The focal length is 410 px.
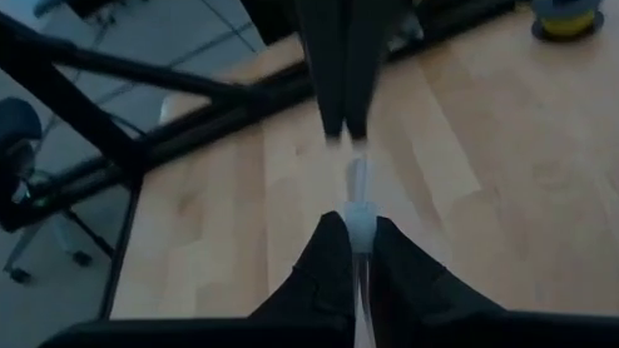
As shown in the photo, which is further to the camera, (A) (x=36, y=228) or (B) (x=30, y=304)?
(A) (x=36, y=228)

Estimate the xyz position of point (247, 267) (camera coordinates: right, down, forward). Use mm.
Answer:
(-63, 95, 418)

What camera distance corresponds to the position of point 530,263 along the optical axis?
30.2 centimetres

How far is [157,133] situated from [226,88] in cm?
16.3

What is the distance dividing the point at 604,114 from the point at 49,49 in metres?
0.578

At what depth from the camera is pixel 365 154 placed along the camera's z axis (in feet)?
1.447

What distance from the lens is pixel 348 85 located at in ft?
0.342

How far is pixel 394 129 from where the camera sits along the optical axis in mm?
446

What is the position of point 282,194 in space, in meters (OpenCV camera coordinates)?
(-0.030, 0.023, 0.460)

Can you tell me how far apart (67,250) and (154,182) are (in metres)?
1.438

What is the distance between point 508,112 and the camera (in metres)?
0.394

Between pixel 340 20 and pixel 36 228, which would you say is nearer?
pixel 340 20

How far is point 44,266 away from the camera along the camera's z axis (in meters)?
1.804

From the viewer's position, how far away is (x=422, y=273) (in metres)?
0.073

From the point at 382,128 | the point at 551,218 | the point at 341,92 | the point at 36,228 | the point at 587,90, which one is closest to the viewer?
the point at 341,92

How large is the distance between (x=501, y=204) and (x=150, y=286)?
37.5 centimetres

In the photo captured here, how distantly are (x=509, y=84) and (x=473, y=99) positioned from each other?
0.038m

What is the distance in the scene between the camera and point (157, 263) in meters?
0.479

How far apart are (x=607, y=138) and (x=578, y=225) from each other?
89mm

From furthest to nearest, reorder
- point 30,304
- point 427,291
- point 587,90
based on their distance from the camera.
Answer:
point 30,304 > point 587,90 > point 427,291

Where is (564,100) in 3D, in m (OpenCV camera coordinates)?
(0.239, -0.069, 0.374)

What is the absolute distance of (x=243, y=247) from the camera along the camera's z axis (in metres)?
0.436

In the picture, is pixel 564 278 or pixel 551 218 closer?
pixel 564 278
